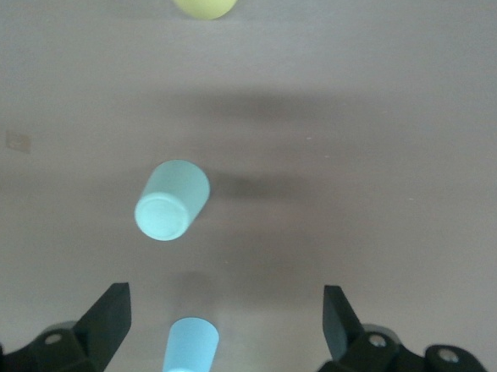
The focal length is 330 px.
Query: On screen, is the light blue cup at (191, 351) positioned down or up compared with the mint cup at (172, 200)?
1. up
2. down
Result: 2
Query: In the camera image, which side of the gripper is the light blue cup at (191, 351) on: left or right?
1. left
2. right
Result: 1
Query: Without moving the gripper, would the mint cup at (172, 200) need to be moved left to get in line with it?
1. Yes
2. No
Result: 2
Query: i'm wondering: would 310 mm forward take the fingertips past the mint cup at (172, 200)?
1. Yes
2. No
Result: 1
